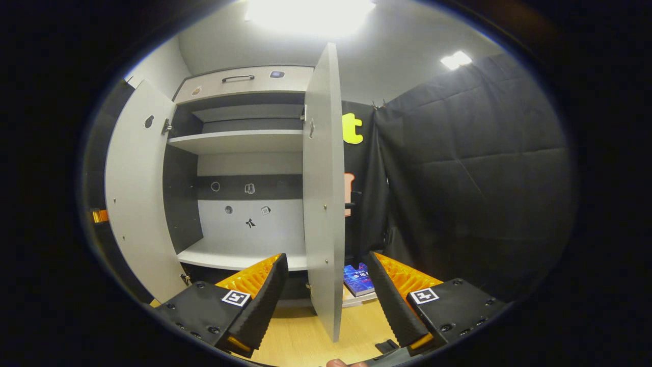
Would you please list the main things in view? A cabinet, dark fabric, a blue book-like item, a yellow-green shape and gripper jaws
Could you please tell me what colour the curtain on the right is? Black
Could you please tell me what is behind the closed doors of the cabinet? The cabinet doors are actually open.
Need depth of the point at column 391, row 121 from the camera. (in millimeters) 986 mm.
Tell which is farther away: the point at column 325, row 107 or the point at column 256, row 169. The point at column 256, row 169.
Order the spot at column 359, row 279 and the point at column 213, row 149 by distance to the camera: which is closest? The point at column 213, row 149.
